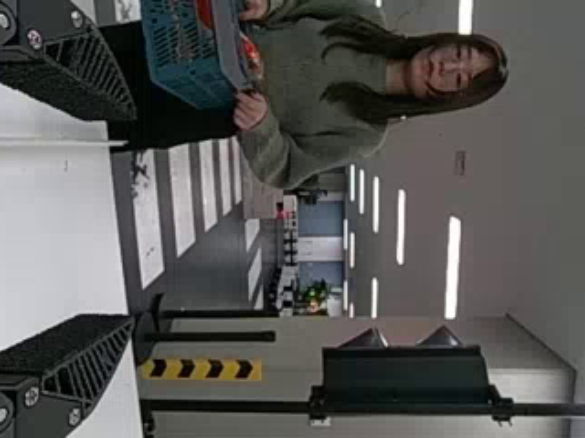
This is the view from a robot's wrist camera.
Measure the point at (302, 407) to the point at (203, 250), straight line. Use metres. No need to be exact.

approximately 2.7 m

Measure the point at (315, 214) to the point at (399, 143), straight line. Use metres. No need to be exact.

approximately 9.0 m

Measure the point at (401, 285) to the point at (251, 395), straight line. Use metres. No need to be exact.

approximately 4.7 m

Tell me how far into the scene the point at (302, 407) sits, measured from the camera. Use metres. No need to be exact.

approximately 1.7 m

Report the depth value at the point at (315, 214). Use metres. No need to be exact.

approximately 15.7 m

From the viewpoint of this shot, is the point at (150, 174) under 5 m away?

yes

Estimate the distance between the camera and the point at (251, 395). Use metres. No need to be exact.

approximately 2.6 m

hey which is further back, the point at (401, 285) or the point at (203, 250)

the point at (401, 285)

